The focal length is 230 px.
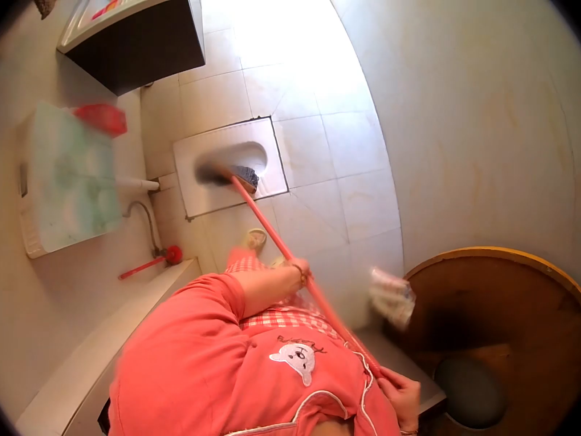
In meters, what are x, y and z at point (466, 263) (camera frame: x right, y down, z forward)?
(0.781, 0.200, 0.749)

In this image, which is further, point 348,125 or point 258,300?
point 348,125

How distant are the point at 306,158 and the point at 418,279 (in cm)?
93.4

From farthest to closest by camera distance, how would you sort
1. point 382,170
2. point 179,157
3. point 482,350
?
point 382,170, point 179,157, point 482,350

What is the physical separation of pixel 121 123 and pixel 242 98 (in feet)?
2.434

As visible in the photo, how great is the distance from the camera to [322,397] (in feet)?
0.456

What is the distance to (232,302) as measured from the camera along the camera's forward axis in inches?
12.53

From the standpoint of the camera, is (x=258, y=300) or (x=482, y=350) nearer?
(x=258, y=300)

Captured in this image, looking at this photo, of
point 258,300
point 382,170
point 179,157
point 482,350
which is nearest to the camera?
point 258,300

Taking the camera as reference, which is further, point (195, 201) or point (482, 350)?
point (195, 201)

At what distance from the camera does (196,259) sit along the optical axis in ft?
4.063

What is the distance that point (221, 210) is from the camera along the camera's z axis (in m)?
1.305

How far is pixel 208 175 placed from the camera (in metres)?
1.243

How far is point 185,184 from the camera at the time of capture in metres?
1.225

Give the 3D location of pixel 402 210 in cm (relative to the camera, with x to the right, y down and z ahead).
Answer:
(74.9, -4.9, 137.2)

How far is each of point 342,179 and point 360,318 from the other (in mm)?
1003

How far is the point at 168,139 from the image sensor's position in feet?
3.836

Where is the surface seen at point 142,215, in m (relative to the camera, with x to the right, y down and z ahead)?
(-0.752, -0.014, 0.958)

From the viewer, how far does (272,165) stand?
126.7cm

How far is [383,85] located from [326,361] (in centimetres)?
149.5

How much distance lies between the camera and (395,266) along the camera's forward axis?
1458 millimetres

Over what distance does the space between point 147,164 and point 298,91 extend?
104.1 cm

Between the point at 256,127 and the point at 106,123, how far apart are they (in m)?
0.825
